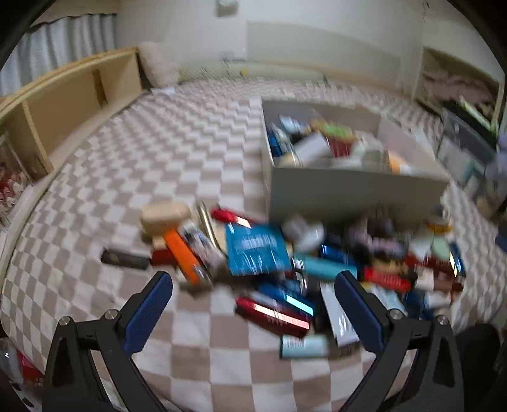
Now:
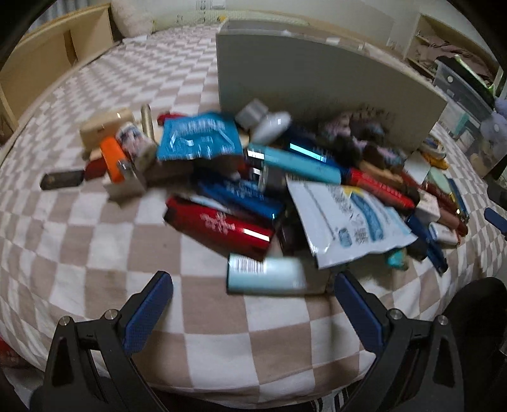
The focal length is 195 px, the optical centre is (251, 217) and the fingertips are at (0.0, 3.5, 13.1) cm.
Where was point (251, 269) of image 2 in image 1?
[296, 344]
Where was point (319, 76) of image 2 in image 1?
[347, 192]
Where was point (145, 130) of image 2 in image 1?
[206, 230]
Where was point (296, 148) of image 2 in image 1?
[326, 252]
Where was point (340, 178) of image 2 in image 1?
[356, 275]
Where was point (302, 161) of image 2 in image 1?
[330, 268]
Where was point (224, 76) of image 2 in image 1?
[275, 197]
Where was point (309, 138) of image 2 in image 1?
[335, 242]
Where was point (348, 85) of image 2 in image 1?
[369, 194]
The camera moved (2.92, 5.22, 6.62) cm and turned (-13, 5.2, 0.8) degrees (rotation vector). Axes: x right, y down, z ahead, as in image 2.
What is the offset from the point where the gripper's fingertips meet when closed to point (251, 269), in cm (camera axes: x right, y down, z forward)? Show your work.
In image 1: (296, 344)
Lens distortion: too large to triangulate
Estimated depth: about 11.5 cm
Right of the camera = (x - centre x) * depth / focal length = (251 - 251) * 11.5 / 195 = 0.0 cm
Down from the camera = (y - centre y) * depth / focal length = (269 - 217) * 11.5 / 195 = 3.1 cm
Offset = (right, down, depth) - fingertips = (0.0, 3.1, 11.5) - (0.0, 3.5, 13.1) = (0.0, -0.4, -1.6) cm
Would closing now pinch that exact spot? yes
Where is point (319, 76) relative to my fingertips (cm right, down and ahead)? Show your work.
In image 1: (347, 192)
Lens distortion: too large to triangulate
Estimated depth: about 13.6 cm
Right of the camera: about 6.2 cm
Down from the camera: about -12.9 cm
Offset = (right, down, depth) - fingertips = (6.2, -12.9, 13.6) - (0.0, 3.5, 13.1) = (6.2, -16.4, 0.5) cm
Would closing now pinch that exact spot? no
